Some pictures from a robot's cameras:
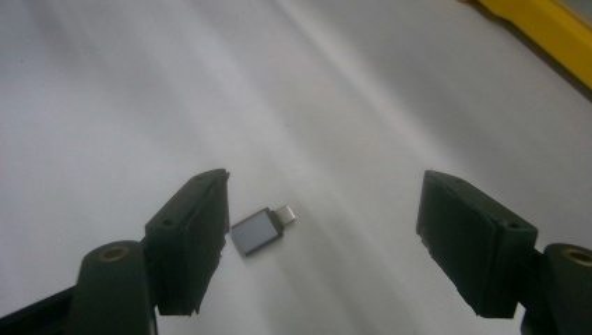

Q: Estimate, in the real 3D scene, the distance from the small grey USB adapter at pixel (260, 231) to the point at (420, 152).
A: 9.0cm.
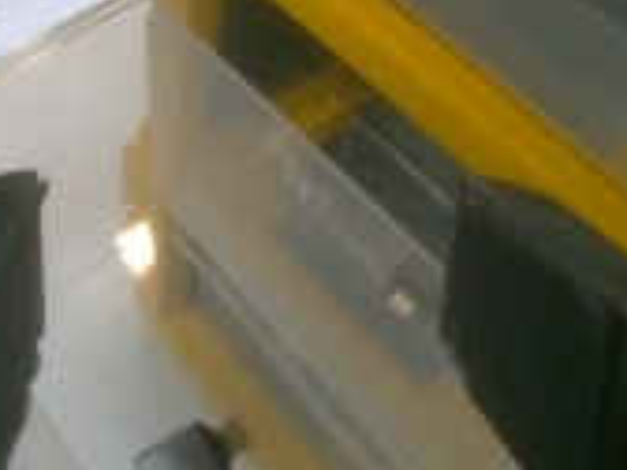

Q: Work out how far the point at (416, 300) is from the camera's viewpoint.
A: 15.5cm.
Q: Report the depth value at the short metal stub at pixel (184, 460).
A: 18.7cm.
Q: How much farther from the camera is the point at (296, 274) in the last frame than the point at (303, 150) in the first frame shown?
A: 2.5cm.
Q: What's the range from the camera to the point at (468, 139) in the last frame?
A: 14.2cm.
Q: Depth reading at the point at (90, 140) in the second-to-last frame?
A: 14.5cm.
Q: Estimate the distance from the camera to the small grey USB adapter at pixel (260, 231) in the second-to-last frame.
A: 13.0cm.
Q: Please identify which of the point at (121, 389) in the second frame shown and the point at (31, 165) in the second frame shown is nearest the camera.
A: The point at (31, 165) in the second frame shown.
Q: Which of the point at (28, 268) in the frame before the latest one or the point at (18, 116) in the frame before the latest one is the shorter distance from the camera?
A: The point at (28, 268) in the frame before the latest one.
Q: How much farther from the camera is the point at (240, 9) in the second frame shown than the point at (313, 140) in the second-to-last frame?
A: 2.7cm.
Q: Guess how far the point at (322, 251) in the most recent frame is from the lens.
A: 16.8cm.
